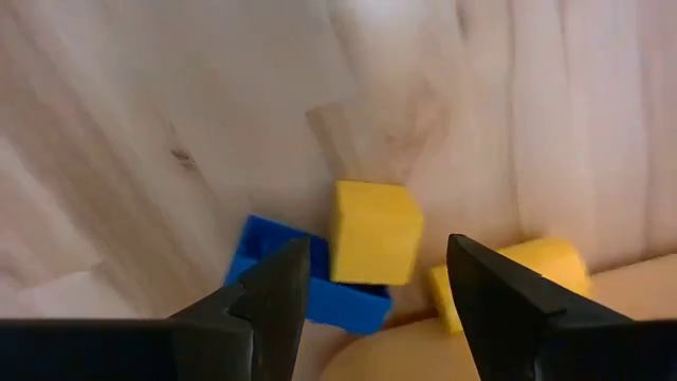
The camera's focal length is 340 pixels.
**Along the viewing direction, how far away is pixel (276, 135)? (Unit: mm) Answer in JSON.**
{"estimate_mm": 135}

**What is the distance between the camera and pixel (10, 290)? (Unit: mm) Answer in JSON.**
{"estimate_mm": 155}

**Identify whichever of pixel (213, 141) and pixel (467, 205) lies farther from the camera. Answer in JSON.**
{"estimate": "pixel (467, 205)"}

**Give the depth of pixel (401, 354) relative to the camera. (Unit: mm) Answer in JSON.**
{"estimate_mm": 154}

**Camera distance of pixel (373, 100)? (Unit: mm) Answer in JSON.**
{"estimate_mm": 132}

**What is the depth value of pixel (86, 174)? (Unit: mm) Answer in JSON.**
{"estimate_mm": 136}

